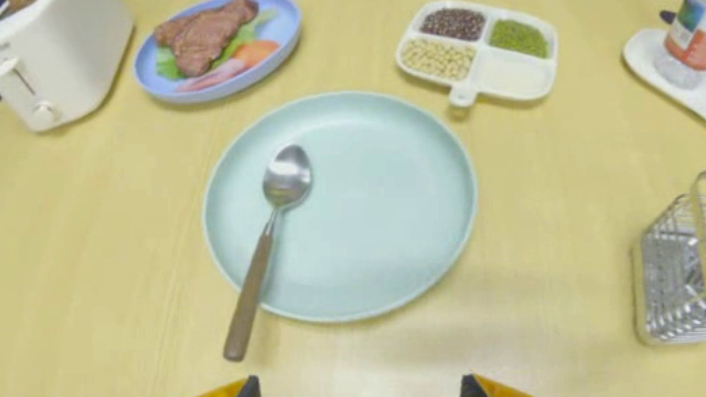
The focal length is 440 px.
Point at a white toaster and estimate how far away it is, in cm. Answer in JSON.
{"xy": [52, 46], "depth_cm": 30.5}
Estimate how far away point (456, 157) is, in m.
0.32
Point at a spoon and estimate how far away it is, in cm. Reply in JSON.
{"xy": [267, 240], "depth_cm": 28.7}
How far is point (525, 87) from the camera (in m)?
0.38
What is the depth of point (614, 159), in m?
0.34
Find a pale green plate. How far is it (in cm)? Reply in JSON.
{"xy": [388, 207], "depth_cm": 32.4}
